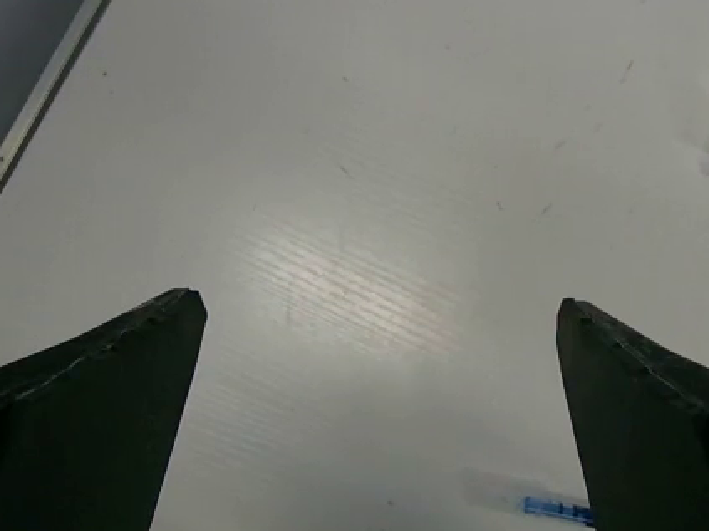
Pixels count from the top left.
**So how far away from us is the spot at (322, 491) in this picture? Reply in plain English.**
The spot at (322, 491) is at a depth of 35 cm.

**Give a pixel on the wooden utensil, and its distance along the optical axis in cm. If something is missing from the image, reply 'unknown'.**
unknown

**Depth reading at the pale sheen seen at (352, 307)? Reply in plain English. If something is missing from the image, reply 'unknown'.**
The pale sheen seen at (352, 307) appears at a camera distance of 37 cm.

